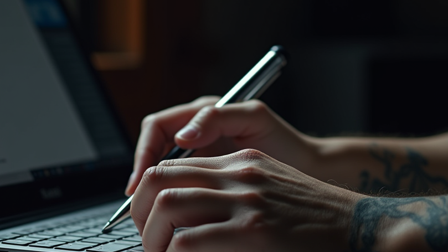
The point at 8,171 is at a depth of 61.3 cm.
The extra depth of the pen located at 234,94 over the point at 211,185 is 15.1 cm.
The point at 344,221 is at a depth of 48.4 cm.
